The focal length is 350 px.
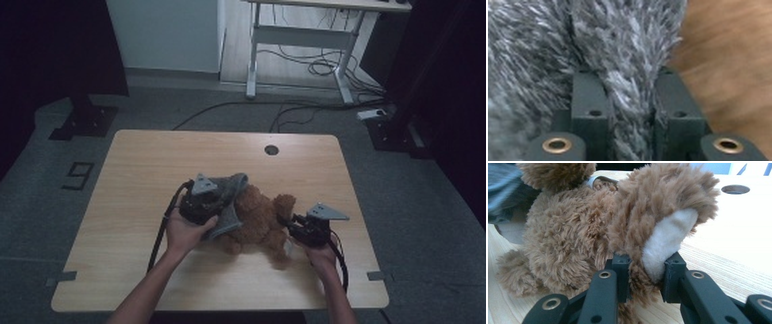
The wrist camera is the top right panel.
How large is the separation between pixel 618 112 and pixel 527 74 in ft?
0.147

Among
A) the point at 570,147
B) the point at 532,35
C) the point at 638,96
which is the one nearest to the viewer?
the point at 570,147

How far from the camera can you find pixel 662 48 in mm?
107

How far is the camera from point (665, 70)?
0.376 ft

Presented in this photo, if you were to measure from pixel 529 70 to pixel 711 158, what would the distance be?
7.4 cm

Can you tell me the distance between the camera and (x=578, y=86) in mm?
96

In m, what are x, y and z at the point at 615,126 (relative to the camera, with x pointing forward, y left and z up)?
(0.091, 0.004, -0.012)

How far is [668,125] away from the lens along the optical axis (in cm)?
8.4

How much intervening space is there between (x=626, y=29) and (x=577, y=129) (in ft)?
0.110

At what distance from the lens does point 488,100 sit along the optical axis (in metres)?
0.117

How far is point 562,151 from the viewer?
0.238 ft

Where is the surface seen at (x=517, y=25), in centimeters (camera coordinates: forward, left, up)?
(12.6, 4.1, 2.0)

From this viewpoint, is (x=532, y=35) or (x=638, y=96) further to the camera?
(x=532, y=35)

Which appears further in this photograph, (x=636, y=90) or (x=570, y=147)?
(x=636, y=90)

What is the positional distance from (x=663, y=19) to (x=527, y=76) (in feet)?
0.167

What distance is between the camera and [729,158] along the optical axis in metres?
0.073

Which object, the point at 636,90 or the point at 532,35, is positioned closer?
the point at 636,90

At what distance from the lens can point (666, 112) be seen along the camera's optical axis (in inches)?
3.41

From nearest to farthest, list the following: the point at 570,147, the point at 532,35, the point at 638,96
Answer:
the point at 570,147 < the point at 638,96 < the point at 532,35

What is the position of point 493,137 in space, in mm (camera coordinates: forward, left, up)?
(113, 46, -19)

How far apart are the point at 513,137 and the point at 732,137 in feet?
0.234

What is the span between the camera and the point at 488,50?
0.125 m
